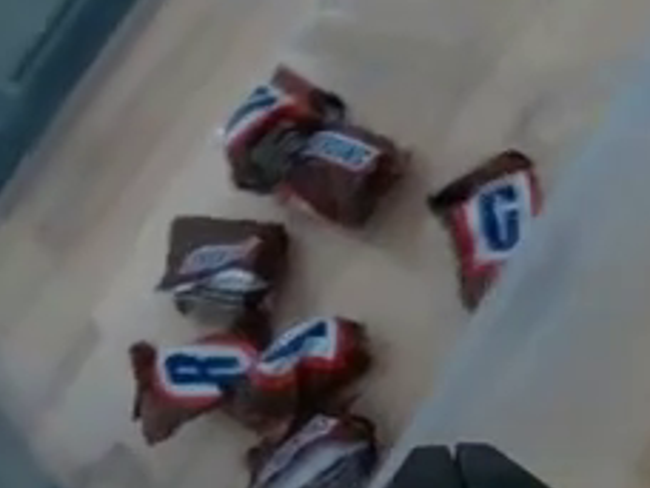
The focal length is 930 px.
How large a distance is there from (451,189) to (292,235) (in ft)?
0.213

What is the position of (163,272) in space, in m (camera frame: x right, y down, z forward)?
(-0.061, 0.011, 0.352)

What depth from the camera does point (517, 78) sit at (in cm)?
30.5

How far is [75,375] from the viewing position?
1.170ft

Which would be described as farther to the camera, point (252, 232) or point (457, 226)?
point (252, 232)

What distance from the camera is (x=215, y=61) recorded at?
38.0 centimetres

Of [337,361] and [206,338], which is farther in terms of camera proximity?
[206,338]

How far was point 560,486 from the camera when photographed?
247 millimetres

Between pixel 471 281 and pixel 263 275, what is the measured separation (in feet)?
0.253

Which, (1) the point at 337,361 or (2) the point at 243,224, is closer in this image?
(1) the point at 337,361

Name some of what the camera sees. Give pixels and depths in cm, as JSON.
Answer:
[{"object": "dark purple-brown mini bars", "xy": [283, 352], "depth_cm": 29.5}]

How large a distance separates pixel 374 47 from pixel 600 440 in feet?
0.544

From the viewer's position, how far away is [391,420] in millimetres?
280

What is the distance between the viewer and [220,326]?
32.8 cm

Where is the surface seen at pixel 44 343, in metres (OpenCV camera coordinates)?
(-0.112, 0.040, 0.372)

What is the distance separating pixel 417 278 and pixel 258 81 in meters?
0.115

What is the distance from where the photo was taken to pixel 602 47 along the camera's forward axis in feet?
0.962

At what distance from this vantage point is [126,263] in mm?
364
